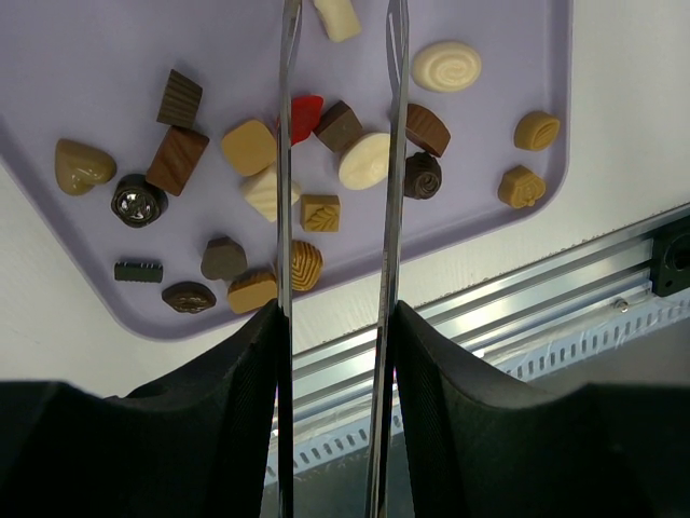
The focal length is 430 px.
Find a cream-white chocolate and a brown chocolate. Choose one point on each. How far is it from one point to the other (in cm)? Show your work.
Cream-white chocolate: at (449, 65), depth: about 22.9 cm
Brown chocolate: at (427, 132), depth: about 23.4 cm
Difference across the image: about 3.7 cm
Depth difference = 23.4 - 22.9 = 0.5 cm
Straight-line distance = sqrt(difference across the image^2 + depth difference^2) = sqrt(3.7^2 + 0.5^2) = 3.7 cm
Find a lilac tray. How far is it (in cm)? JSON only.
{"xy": [87, 64], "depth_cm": 20.2}
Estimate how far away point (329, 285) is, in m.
0.28
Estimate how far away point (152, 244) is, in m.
0.25
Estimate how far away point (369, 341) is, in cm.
33.2
